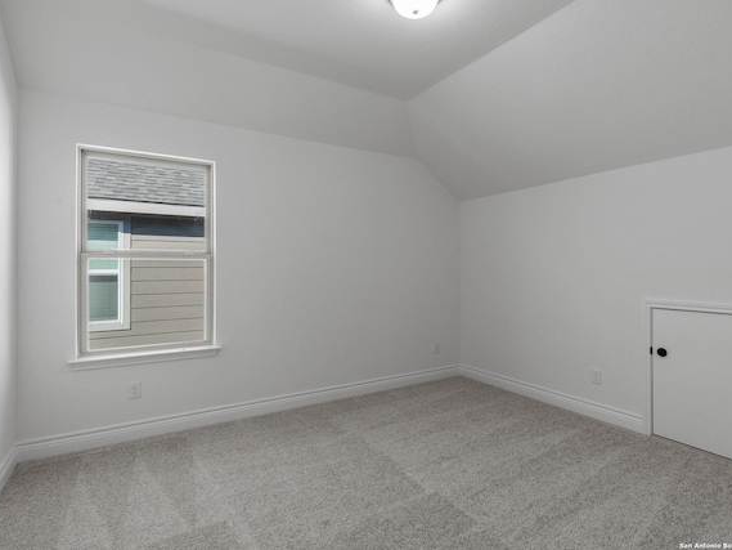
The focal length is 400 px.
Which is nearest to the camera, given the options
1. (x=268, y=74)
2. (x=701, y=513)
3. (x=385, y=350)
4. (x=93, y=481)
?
(x=701, y=513)

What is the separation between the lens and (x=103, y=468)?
2.49m

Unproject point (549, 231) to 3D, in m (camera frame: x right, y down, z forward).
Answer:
(1.64, -0.39, 3.53)

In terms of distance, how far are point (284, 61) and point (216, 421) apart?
8.88 ft

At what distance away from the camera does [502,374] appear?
400 cm

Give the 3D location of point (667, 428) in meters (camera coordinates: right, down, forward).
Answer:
(2.10, 1.07, 2.74)

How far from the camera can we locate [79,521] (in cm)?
199

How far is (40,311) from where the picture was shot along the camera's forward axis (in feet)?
8.64

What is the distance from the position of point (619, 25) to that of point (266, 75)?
221cm

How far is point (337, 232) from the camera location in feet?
12.2

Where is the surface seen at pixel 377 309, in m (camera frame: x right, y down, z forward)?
(0.12, 0.34, 3.94)

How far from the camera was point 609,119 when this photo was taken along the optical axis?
266 cm

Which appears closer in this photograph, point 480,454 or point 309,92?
point 480,454

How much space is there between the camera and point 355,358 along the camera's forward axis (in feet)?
12.5

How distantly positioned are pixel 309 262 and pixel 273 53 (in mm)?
1619

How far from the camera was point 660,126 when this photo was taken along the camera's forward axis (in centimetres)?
252

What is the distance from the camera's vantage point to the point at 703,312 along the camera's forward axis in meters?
2.57

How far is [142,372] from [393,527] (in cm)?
207

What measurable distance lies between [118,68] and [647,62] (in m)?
3.18

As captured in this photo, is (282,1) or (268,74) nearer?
(282,1)

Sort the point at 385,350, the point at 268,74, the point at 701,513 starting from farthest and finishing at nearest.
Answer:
the point at 385,350, the point at 268,74, the point at 701,513

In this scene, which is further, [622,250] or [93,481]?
[622,250]

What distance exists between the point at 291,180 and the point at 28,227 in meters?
1.79
